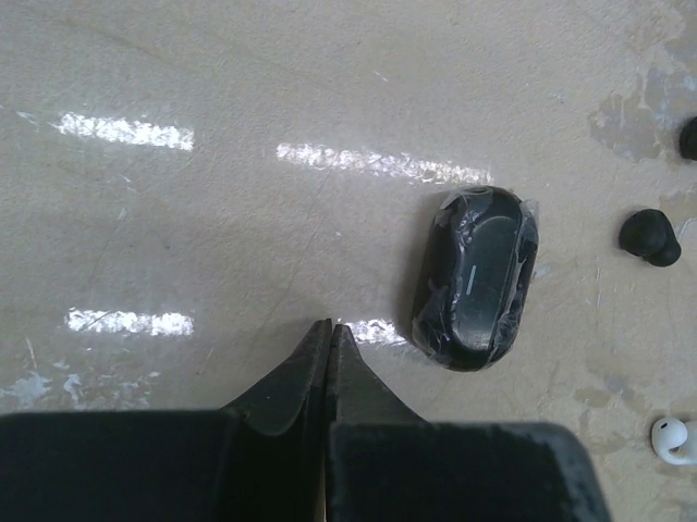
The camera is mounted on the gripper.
From the viewpoint of this photo, the point at (151, 135) is fourteen centimetres away.
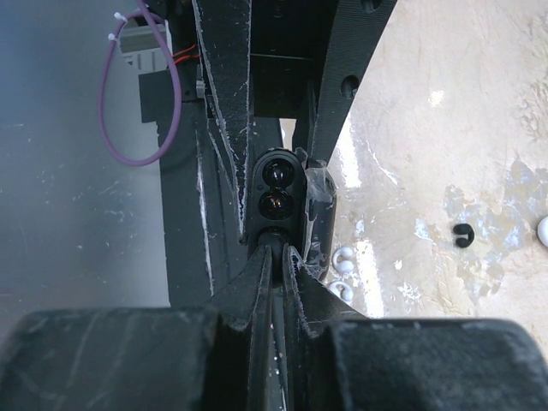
From the viewpoint of this photo, the point at (149, 175) is forty centimetres away.
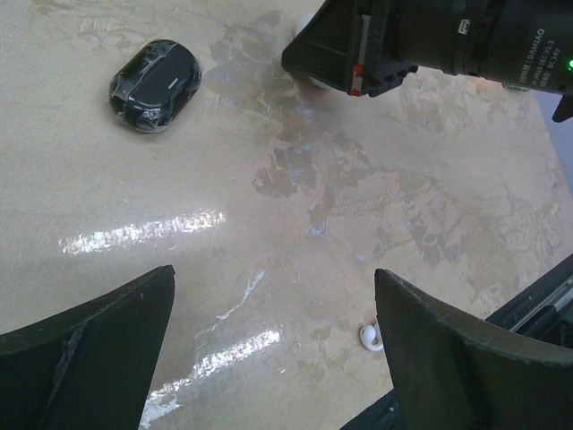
From the viewpoint of this photo, the point at (72, 313) is nine centimetres away.
